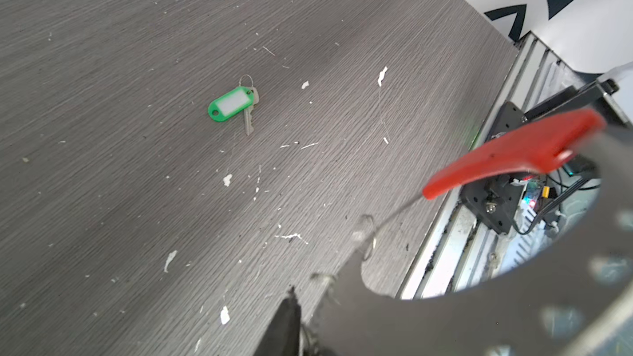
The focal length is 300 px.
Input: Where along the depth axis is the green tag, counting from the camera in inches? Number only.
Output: 12.1
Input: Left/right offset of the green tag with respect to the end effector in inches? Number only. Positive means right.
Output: -3.8
